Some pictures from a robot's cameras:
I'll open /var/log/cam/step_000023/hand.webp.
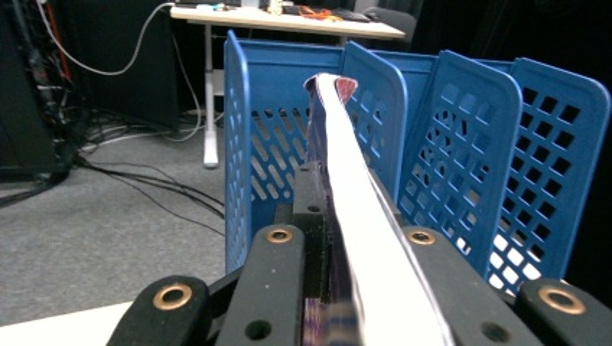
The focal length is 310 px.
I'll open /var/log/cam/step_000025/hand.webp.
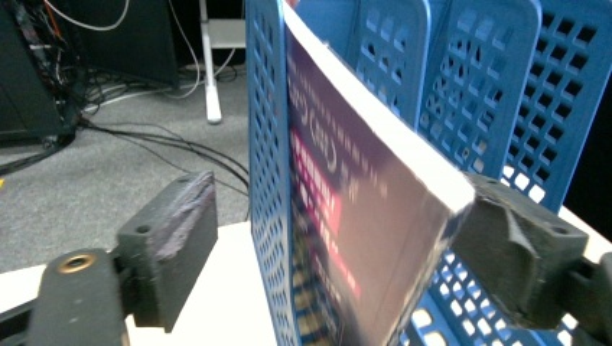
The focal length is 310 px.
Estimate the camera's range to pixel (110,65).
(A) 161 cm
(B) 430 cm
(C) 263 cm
(A)
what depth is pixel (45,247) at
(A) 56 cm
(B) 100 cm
(B)
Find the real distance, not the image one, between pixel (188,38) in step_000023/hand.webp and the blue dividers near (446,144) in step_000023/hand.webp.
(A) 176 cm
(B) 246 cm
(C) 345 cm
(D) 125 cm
(A)
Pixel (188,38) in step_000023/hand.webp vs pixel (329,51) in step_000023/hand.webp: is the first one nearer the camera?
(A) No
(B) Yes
(A)
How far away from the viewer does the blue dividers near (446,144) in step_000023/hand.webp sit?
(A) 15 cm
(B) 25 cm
(B)
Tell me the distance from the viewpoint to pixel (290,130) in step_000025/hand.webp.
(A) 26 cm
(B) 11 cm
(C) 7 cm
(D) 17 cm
(D)
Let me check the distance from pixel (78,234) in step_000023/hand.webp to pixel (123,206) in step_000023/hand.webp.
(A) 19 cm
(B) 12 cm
(A)
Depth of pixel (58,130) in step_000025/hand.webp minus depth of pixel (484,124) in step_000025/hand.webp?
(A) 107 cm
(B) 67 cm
(A)
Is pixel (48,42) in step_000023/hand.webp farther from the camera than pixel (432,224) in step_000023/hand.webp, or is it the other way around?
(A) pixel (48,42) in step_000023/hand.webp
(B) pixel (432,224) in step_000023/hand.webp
(A)
